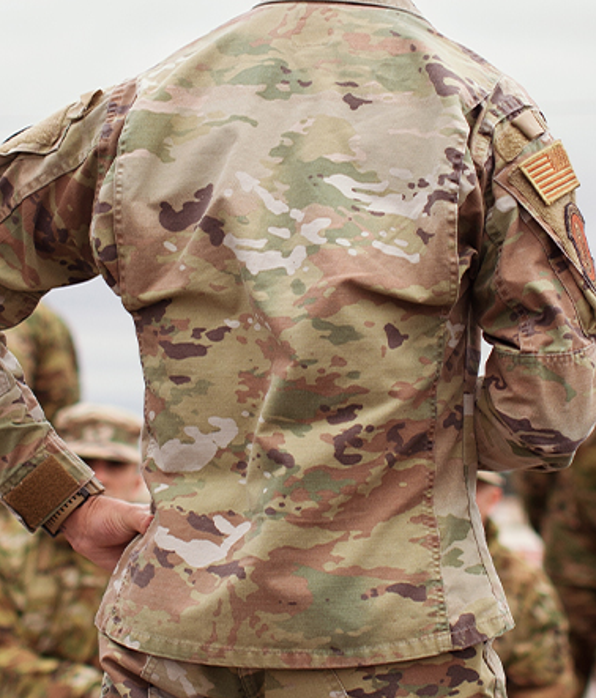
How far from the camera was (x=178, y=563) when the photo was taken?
233cm

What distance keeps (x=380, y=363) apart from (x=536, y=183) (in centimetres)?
30

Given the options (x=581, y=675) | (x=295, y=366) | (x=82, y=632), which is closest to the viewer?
(x=295, y=366)

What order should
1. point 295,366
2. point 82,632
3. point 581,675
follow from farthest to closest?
point 581,675 > point 82,632 > point 295,366

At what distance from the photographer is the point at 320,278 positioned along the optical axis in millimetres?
2280

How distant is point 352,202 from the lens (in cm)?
231

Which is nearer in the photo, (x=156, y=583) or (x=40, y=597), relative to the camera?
(x=156, y=583)

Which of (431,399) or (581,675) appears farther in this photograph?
(581,675)

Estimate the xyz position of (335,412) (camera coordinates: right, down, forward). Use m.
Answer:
(0.04, 0.08, 2.28)

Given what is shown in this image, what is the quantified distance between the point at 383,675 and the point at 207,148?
0.68 meters

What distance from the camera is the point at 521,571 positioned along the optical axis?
210 inches

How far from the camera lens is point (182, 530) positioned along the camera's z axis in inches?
92.1

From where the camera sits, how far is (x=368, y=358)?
228 centimetres

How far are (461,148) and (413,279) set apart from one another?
0.17 meters

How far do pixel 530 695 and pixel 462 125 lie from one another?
3207mm

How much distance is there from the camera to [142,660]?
233 cm

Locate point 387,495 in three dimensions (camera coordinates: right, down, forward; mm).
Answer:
(108, 177, 2297)

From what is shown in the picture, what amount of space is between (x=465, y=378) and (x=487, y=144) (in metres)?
0.29

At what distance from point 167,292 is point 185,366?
0.09 m

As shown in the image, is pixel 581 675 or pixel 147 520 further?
pixel 581 675

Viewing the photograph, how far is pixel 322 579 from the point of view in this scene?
7.40ft

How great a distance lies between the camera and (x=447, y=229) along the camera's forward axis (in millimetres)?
2308

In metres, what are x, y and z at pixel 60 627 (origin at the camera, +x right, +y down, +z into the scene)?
(-0.66, 0.78, 5.27)
